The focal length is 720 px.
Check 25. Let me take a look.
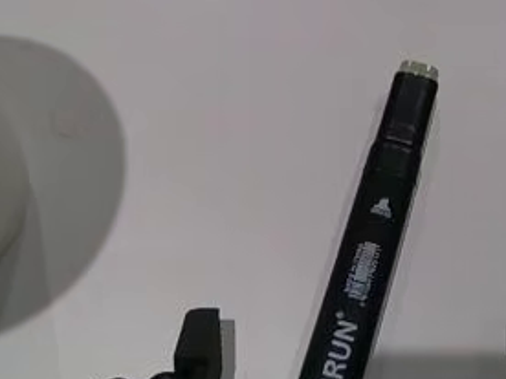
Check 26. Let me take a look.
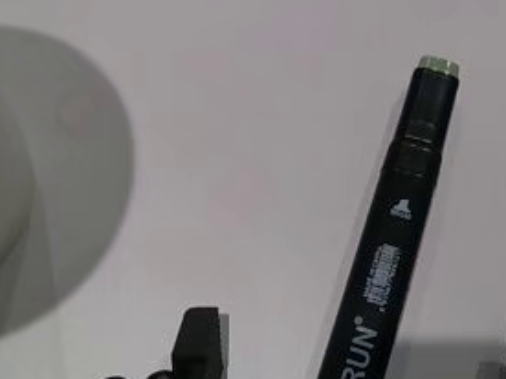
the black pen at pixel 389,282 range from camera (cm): 17.9
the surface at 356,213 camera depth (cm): 20.2
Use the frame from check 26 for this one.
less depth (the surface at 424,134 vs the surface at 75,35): surface at 424,134
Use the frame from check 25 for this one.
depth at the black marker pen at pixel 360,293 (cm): 18.5
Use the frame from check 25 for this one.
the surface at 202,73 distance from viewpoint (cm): 23.1
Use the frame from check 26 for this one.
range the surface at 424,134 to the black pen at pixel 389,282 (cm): 4.3
